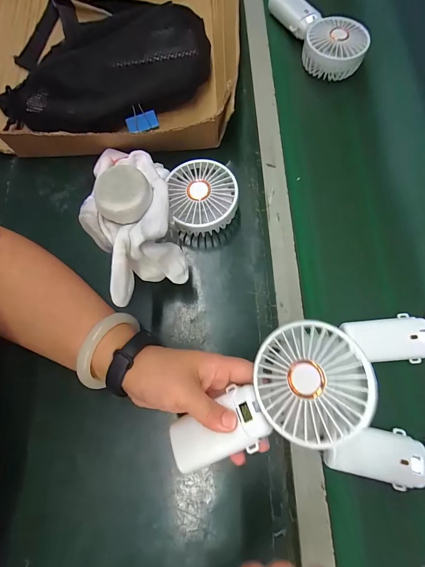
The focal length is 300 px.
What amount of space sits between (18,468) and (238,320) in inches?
10.61

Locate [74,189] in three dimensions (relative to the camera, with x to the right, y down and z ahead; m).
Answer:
(-0.182, -0.126, 0.379)

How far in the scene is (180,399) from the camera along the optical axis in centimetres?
24.9

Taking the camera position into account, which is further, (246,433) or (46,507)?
(46,507)

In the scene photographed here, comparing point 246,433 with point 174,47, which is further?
point 174,47

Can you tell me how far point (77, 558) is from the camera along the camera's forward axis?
302 millimetres

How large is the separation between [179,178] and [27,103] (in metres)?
0.219

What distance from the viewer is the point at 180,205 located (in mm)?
332

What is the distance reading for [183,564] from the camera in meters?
0.301

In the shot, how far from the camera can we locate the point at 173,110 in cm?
39.2

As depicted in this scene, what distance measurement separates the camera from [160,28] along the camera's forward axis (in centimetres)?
35.7

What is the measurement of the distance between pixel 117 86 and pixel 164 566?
52.6 centimetres

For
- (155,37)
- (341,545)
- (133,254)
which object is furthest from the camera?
(155,37)

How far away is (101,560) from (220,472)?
0.136 meters

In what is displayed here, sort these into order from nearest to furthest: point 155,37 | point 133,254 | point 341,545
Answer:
point 133,254, point 341,545, point 155,37

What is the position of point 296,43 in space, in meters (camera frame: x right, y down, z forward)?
(0.133, -0.384, 0.450)

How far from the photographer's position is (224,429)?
0.249 m

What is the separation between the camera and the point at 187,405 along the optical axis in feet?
0.817

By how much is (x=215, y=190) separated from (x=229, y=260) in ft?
0.278

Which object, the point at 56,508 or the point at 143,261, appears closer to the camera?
the point at 143,261

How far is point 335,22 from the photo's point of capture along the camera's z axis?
416 mm

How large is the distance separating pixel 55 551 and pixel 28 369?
17.2 cm

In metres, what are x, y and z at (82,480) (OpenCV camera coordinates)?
(-0.132, 0.197, 0.313)
